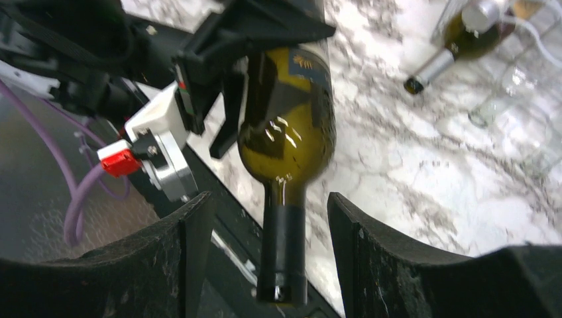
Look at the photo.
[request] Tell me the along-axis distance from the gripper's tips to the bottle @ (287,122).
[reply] about 2.6 in
